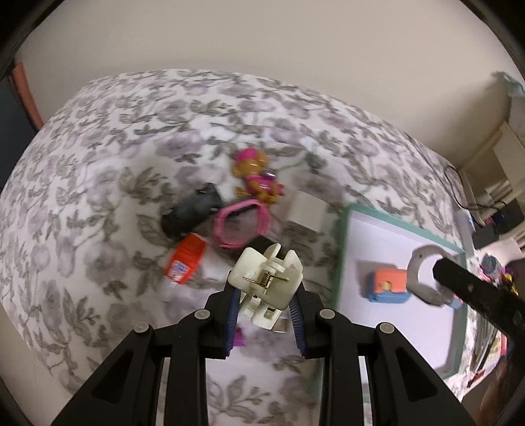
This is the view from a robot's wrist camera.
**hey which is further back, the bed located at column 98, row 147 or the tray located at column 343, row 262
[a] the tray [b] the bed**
b

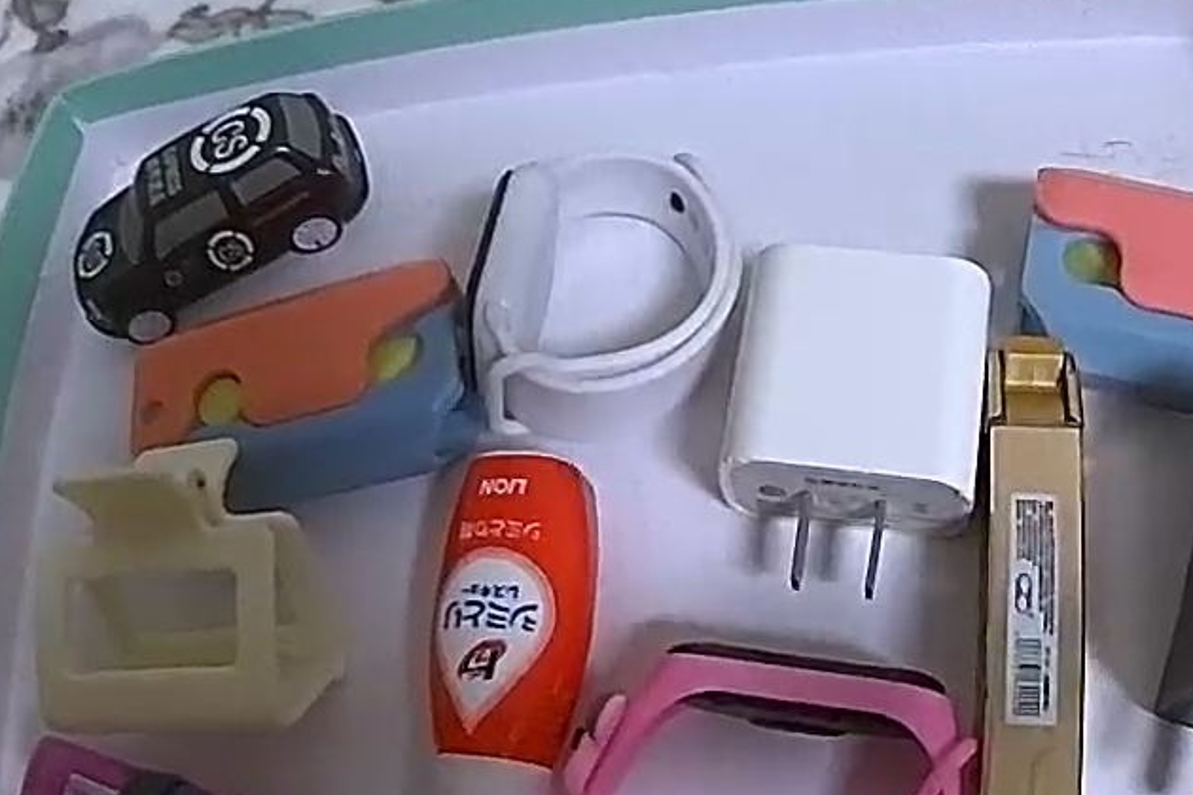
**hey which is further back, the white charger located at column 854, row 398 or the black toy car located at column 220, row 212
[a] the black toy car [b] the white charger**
a

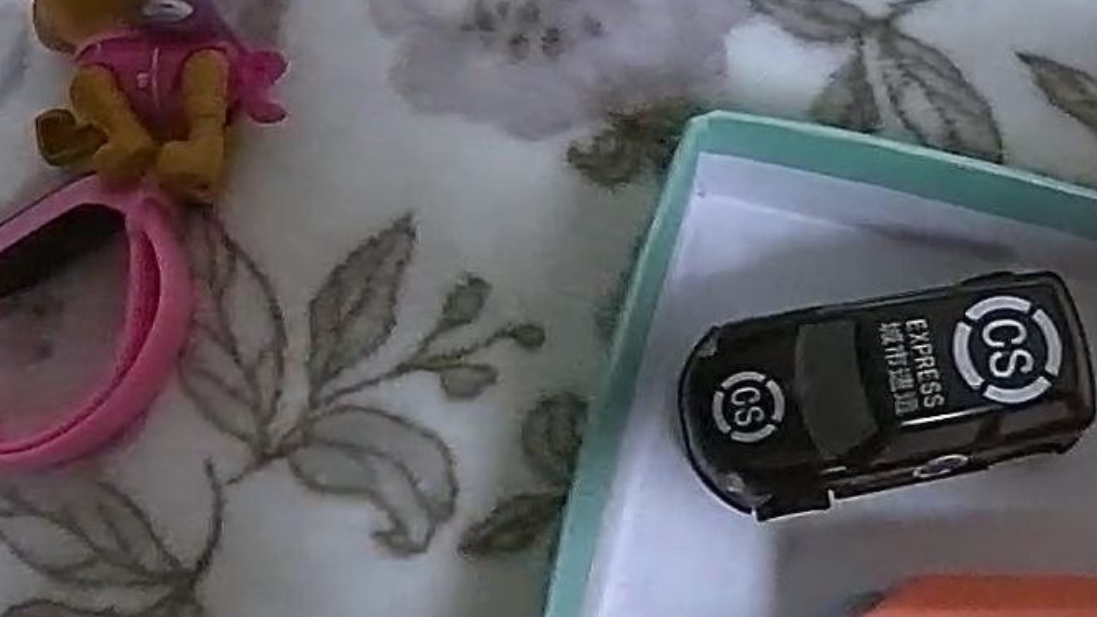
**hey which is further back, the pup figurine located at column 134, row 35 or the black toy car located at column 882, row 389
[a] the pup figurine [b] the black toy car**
a

